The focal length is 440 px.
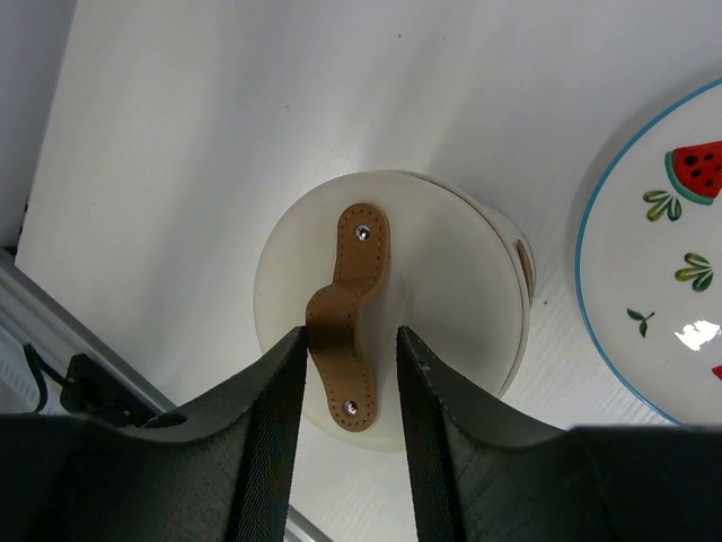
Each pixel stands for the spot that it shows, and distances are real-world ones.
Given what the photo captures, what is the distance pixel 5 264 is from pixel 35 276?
0.060 meters

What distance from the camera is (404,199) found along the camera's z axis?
148 millimetres

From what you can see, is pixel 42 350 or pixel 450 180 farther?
pixel 42 350

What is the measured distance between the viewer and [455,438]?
0.221 feet

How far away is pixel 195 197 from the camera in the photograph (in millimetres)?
393

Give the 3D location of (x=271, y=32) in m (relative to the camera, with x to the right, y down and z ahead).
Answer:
(-0.070, -0.191, 0.345)

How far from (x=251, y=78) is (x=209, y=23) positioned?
0.065 m

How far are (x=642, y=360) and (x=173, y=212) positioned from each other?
386mm

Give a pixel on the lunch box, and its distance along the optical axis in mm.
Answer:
(451,282), 147 mm

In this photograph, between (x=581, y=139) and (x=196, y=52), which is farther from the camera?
(x=196, y=52)

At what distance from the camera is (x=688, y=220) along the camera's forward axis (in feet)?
0.805

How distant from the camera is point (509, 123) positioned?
0.283 m

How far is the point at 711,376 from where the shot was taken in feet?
0.816

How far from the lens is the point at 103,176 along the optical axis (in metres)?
0.438

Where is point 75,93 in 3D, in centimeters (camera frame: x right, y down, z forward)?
(-28.9, -18.3, 44.1)

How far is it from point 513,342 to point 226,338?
0.994 ft

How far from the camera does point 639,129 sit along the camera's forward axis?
256 millimetres

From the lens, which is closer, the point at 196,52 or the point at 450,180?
the point at 450,180
